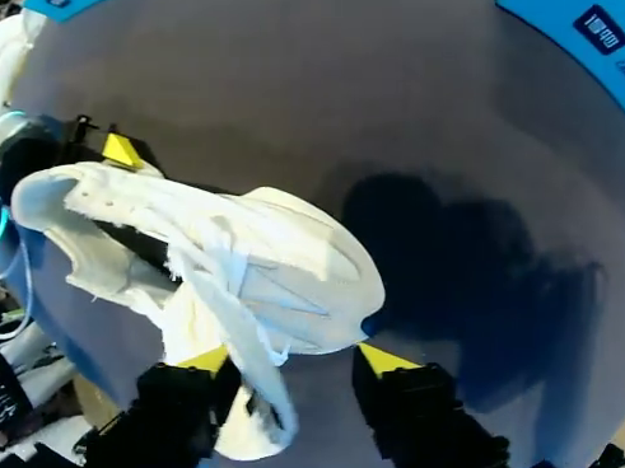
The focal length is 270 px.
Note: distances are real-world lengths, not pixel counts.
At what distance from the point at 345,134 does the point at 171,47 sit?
8.18 inches

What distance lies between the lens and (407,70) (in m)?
0.173

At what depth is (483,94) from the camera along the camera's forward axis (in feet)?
0.540

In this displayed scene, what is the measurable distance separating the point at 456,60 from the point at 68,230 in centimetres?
35.6

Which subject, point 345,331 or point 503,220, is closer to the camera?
point 345,331

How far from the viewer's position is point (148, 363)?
24.3 centimetres

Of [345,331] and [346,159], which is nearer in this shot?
[345,331]

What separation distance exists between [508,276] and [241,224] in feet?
0.678

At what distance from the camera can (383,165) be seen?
185 mm

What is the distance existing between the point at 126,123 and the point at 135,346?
252mm

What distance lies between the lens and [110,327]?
249 mm

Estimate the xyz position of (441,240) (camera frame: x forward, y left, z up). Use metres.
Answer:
(0.183, -0.096, -0.004)

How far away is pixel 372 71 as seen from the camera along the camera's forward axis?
0.583 ft

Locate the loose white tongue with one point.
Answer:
[243,318]

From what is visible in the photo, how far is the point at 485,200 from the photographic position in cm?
17.5

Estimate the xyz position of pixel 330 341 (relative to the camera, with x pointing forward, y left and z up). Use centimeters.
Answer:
(14.8, -1.1, -6.3)

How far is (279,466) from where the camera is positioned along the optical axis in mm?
231

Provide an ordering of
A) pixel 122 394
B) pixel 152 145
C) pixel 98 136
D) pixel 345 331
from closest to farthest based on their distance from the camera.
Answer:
pixel 345 331
pixel 98 136
pixel 152 145
pixel 122 394
